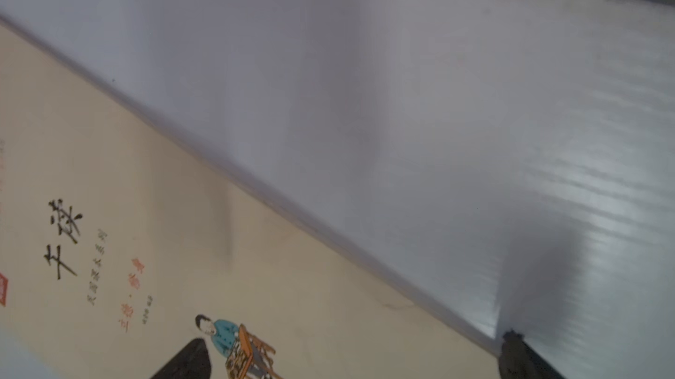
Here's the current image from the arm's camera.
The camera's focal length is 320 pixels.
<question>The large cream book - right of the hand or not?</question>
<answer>no</answer>
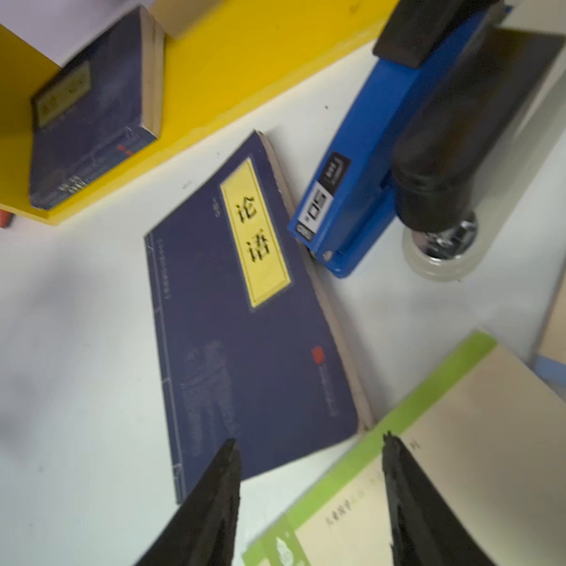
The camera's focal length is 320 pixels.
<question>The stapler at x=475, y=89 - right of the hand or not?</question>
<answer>yes</answer>
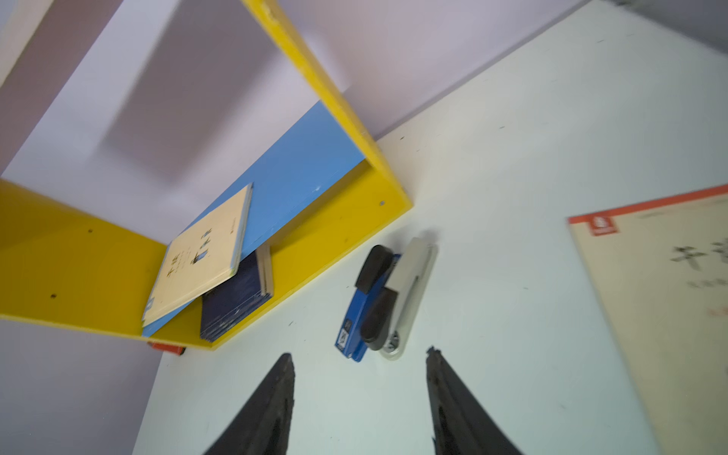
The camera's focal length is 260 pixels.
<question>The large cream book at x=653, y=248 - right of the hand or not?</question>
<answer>yes</answer>
